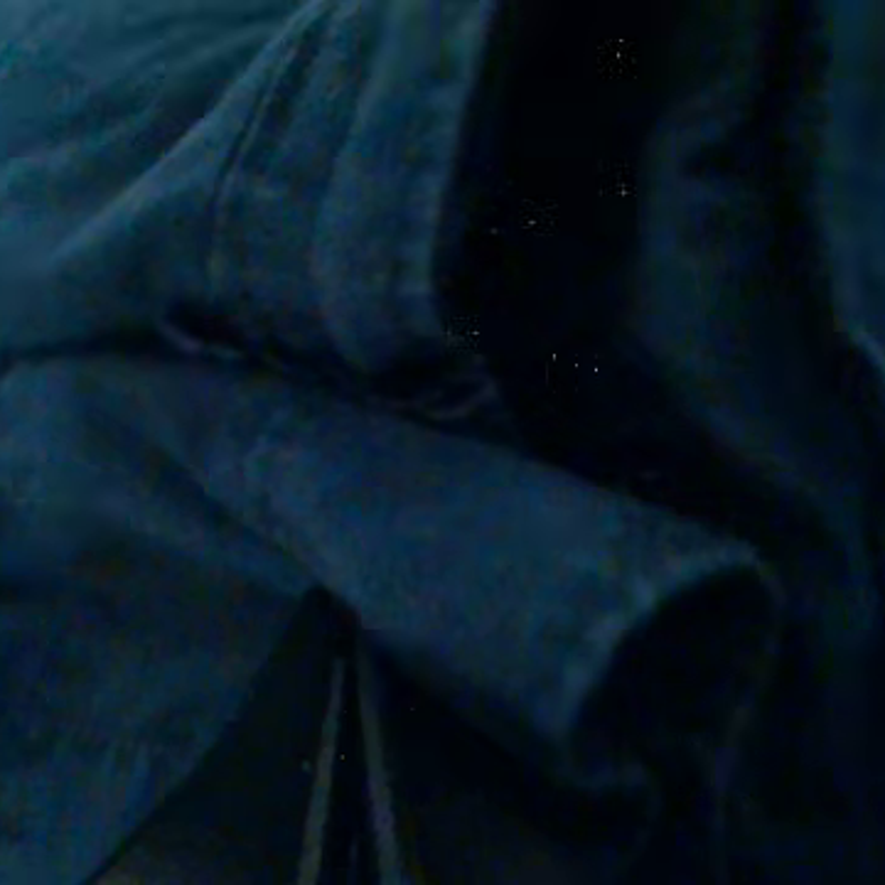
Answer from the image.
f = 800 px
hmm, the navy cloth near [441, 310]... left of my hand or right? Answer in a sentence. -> That's right.
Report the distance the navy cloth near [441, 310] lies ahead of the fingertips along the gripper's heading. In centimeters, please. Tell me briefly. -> About 2.4cm, forward only.
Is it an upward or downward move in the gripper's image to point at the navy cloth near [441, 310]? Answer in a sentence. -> Go up.
